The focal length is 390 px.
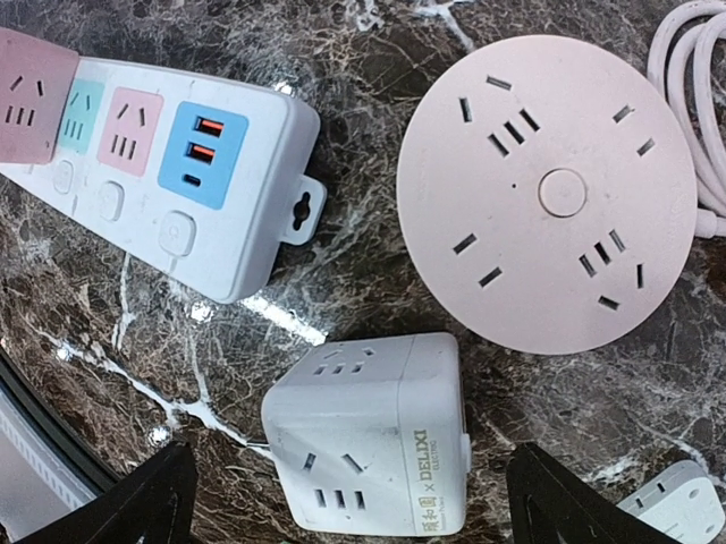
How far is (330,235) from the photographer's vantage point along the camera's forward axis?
15.2 centimetres

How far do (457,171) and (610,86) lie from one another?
0.189ft

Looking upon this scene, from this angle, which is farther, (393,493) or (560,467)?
(393,493)

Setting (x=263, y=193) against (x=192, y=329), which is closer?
(x=263, y=193)

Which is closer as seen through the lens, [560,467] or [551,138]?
[560,467]

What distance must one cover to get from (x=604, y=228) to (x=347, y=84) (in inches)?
4.18

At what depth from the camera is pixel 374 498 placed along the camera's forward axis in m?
0.102

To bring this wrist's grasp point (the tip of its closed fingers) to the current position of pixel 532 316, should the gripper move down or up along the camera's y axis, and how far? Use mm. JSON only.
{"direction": "up", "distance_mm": 39}

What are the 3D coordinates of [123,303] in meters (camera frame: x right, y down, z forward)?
(-0.126, 0.017, 0.189)

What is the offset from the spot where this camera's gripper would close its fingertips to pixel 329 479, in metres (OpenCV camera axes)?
(-0.007, 0.010, 0.011)

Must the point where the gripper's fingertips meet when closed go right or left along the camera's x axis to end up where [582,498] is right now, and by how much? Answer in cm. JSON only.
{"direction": "right", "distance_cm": 4.7}

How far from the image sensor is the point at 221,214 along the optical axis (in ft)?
0.422

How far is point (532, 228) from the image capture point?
0.346 feet

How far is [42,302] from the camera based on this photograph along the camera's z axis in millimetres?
214

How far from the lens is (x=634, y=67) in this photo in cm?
10.9

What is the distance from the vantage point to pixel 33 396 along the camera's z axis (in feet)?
0.796

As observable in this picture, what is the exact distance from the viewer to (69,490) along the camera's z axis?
25.3 cm

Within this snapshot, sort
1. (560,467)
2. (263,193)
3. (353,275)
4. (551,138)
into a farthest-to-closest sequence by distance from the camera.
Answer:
1. (353,275)
2. (263,193)
3. (551,138)
4. (560,467)

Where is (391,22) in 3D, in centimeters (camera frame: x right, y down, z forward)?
(1.6, -9.9, 13.1)

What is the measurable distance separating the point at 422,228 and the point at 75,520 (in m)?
0.115

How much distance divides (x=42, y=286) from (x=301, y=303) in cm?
20.0

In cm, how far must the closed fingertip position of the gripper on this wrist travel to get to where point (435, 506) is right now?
2.9

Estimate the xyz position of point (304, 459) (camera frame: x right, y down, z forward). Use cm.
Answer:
(-1.4, 5.5, 10.5)

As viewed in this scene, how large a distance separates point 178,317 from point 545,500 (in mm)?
172

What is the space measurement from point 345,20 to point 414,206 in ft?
0.288

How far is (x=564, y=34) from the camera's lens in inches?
4.53

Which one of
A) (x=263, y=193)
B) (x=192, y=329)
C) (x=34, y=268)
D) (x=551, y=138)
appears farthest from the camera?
(x=34, y=268)
